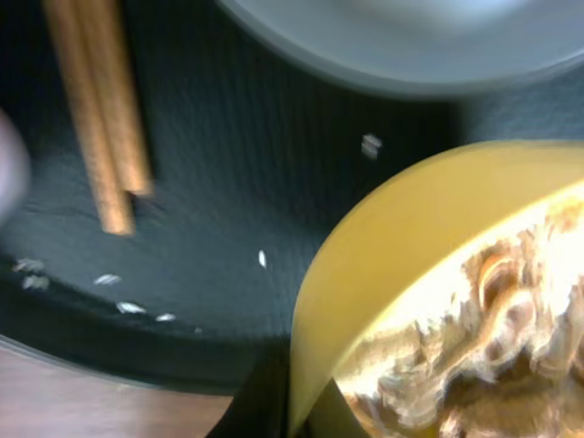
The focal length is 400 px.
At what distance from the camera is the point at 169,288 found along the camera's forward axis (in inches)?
6.78

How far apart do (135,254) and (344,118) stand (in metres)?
0.101

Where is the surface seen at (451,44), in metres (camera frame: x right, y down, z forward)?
(0.053, -0.058, 0.131)

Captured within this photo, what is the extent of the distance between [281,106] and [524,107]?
0.286ft

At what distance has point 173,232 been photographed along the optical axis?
160 millimetres

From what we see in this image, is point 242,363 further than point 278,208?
Yes

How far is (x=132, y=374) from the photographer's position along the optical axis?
0.175 metres

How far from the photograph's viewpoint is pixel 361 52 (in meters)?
0.131

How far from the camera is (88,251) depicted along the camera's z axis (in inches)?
6.41

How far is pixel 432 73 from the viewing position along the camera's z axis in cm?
13.4

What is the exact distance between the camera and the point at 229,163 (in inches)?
5.82

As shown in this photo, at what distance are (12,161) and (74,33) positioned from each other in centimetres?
5.5

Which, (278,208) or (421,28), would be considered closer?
(421,28)

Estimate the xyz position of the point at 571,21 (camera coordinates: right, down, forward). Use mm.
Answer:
(91, -65, 128)

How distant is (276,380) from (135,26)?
0.117 meters

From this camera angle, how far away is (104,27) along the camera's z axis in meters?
0.124

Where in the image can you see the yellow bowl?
[414,231]
